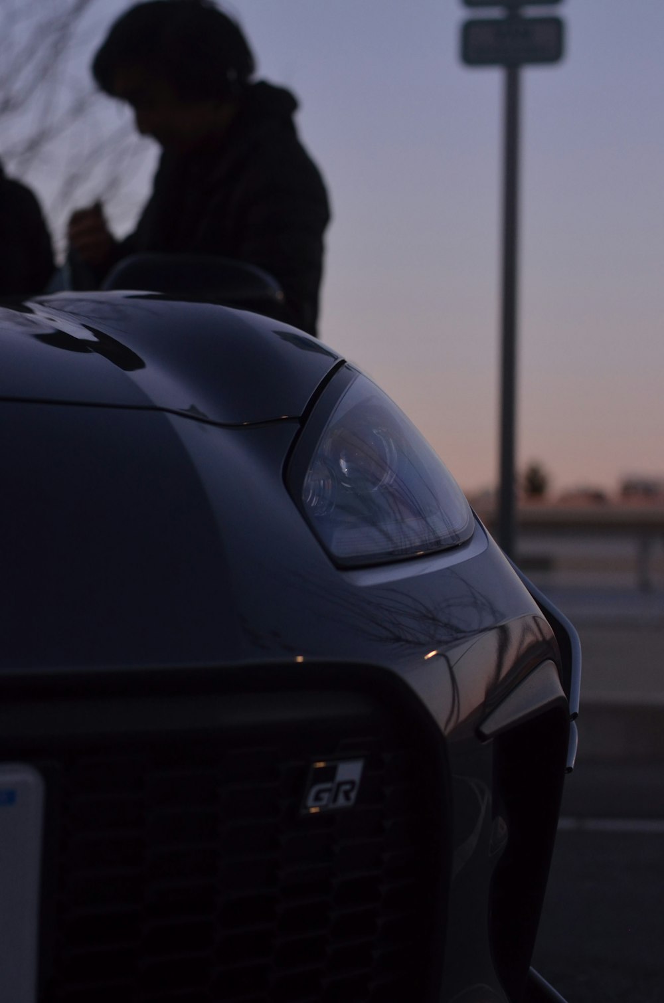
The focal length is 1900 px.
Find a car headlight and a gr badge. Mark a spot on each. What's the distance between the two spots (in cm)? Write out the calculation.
Car headlight: at (374, 479), depth: about 181.7 cm
Gr badge: at (332, 786), depth: about 163.1 cm
Offset in the image plane: about 26.8 cm
Depth offset = 181.7 - 163.1 = 18.6 cm
Total distance = sqrt(offset in the image plane^2 + depth offset^2) = sqrt(26.8^2 + 18.6^2) = 32.6 cm
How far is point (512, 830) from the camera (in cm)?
178.9
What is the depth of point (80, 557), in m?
1.60
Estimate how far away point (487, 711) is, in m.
1.70
